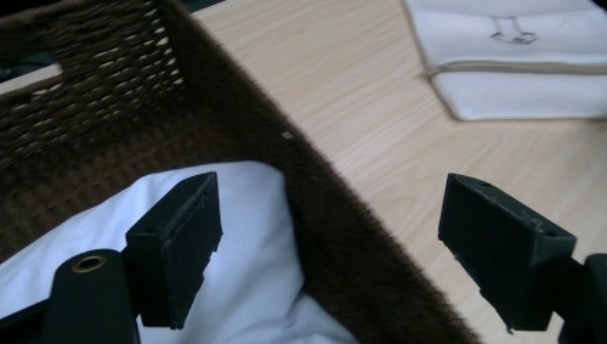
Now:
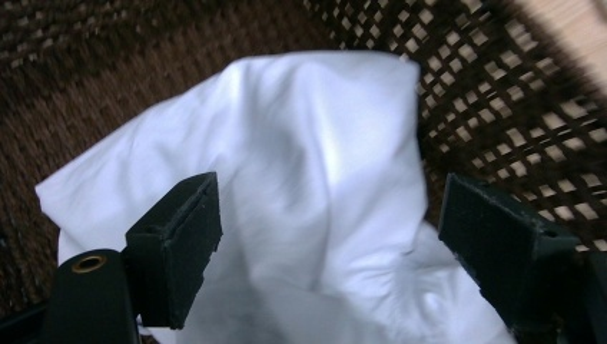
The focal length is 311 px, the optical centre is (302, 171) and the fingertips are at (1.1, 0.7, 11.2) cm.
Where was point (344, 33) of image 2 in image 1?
[246, 142]
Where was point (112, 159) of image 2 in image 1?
[25, 267]
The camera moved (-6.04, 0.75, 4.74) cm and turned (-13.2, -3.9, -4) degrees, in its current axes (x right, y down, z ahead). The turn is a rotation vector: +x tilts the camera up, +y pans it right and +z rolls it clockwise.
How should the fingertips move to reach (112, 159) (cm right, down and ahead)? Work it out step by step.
Same point in image 1: (25, 267)
Lens distortion: small
Corrected for the turn = (25, 267) rotated by (13.2, 3.9, 4) degrees = (66, 173)
Parallax in x = 66 − 112 = -46 px
Pixels from centre = 66 − 302 = -236 px
Depth = (focal length × move right − pixels from centre × move ahead) ÷ parallax = (311 × (-6.04) − (-236) × 4.74) ÷ (-46) = (-1878.44 − (-1118.64)) ÷ (-46) = -759.8 ÷ (-46) = 16.5 cm
Right of the camera = (x − centre x) × depth ÷ focal length = (112 − 302) × 16.5 ÷ 311 = -10.1 cm
Down from the camera = (y − centre y) × depth ÷ focal length = (159 − 171) × 16.5 ÷ 311 = -0.6 cm
From the fingertips = (right, down, depth) − fingertips = (-10.1, -0.6, 16.5) − (1.1, 0.7, 11.2) = (-11.2, -1.3, 5.3) cm
Would the fingertips close on that exact spot? no
